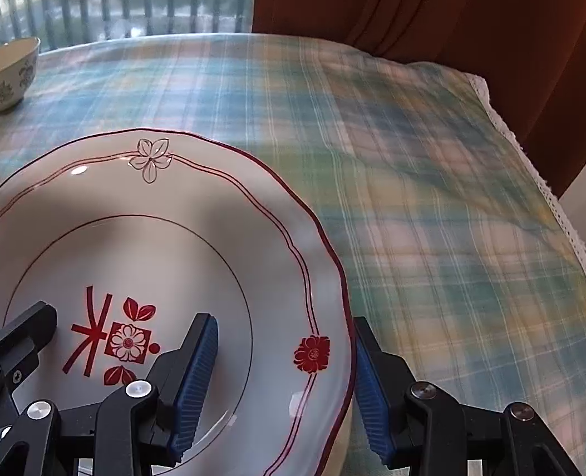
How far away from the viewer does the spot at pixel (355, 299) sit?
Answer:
Approx. 222mm
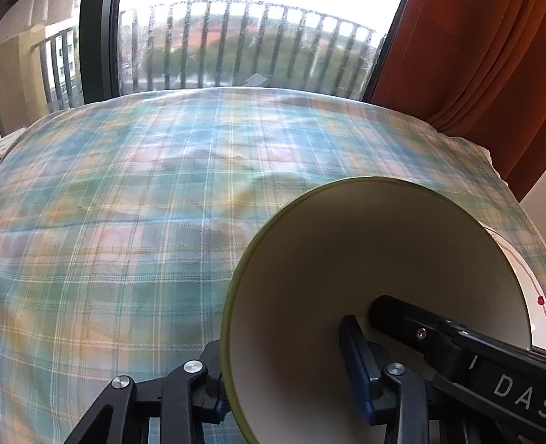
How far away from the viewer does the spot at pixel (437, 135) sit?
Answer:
Approx. 499mm
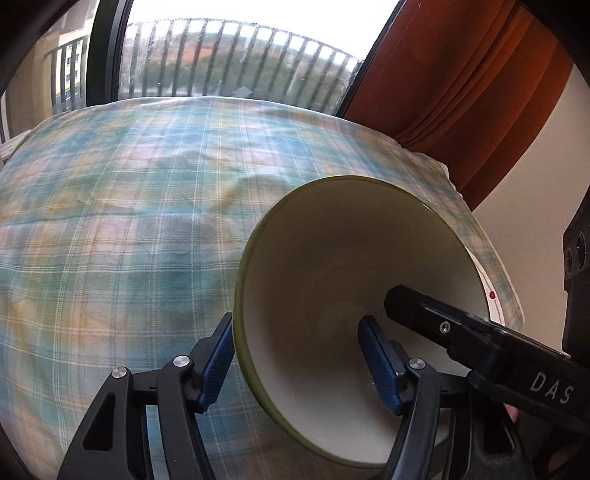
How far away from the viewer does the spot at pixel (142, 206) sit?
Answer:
Approx. 171mm
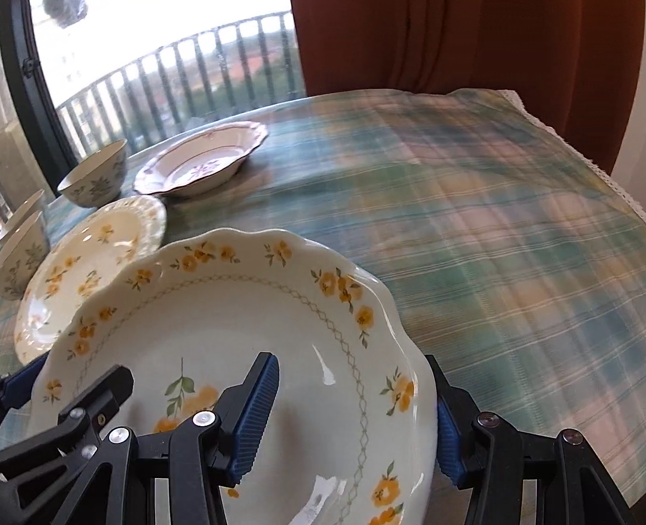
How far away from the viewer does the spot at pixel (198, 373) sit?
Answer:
Approx. 133mm
